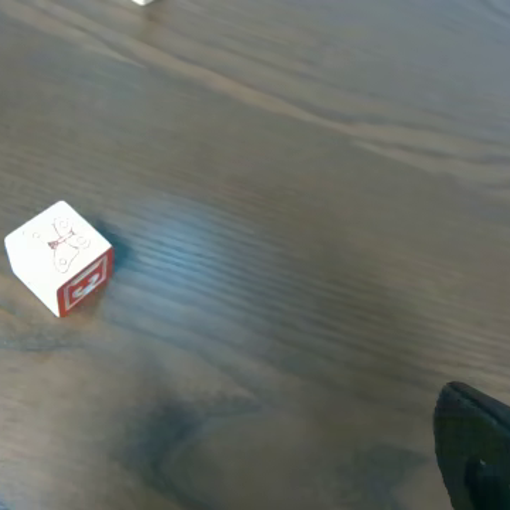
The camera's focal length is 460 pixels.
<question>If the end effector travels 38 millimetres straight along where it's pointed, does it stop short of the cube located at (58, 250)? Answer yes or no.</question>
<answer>yes</answer>
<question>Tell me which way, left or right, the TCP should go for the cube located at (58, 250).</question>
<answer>left</answer>
